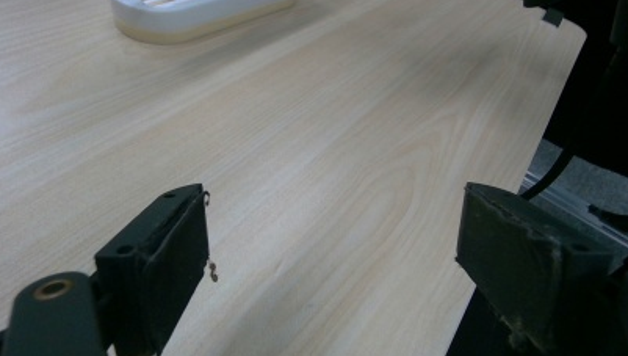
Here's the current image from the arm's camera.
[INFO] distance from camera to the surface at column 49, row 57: 21 centimeters
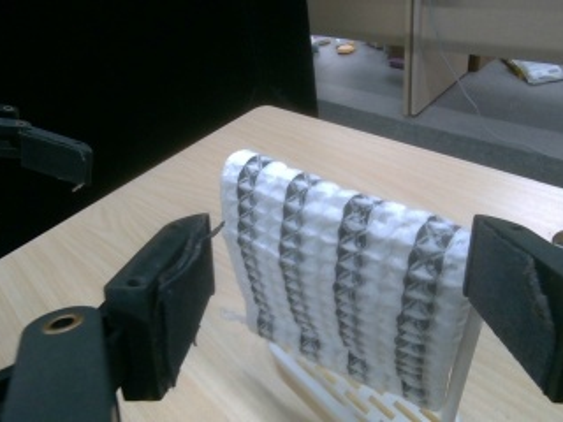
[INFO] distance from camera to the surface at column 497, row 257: 8 centimeters
